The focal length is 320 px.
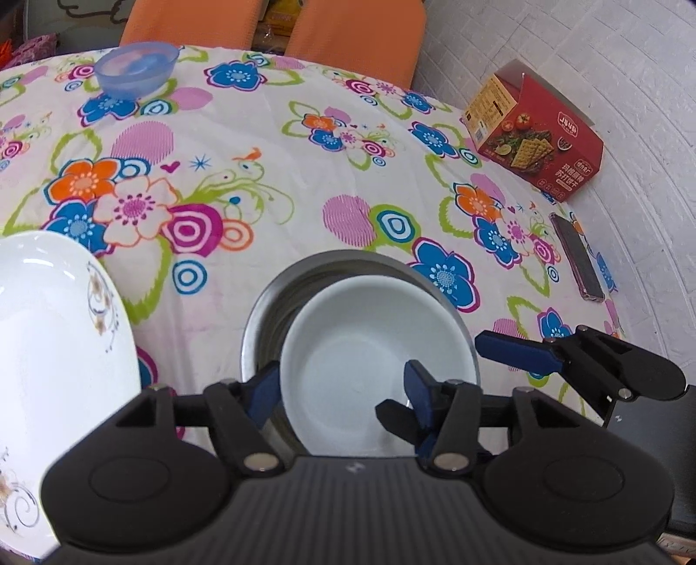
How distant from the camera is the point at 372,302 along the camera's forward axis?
0.180 m

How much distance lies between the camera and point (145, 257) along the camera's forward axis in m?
0.187

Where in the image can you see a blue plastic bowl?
[137,70]

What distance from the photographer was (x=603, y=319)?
406 mm

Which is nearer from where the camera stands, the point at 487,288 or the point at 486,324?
the point at 486,324

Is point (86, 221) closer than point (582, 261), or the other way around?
point (86, 221)

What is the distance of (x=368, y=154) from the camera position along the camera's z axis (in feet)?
1.105

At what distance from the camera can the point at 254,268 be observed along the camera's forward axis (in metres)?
0.220

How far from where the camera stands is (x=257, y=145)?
0.913ft

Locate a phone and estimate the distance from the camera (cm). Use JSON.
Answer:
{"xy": [576, 257], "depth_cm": 42.9}

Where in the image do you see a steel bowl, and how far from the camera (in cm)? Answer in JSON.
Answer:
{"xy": [270, 296], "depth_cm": 16.5}

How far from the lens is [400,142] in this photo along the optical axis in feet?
1.244

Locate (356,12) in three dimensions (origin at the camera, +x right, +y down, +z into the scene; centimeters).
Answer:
(-0.8, -75.2, 64.1)

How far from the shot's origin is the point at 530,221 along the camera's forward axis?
425 mm

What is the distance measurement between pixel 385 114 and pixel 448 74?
68.5 centimetres

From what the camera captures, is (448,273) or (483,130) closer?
(448,273)

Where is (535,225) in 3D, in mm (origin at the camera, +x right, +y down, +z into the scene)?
(262, -95, 427)

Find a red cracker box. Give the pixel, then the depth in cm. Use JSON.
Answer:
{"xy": [535, 134], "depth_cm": 41.4}

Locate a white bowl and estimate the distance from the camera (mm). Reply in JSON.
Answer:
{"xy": [360, 347], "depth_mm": 186}

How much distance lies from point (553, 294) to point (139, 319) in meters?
0.436

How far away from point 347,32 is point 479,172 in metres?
0.623

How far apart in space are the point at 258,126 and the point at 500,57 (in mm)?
764
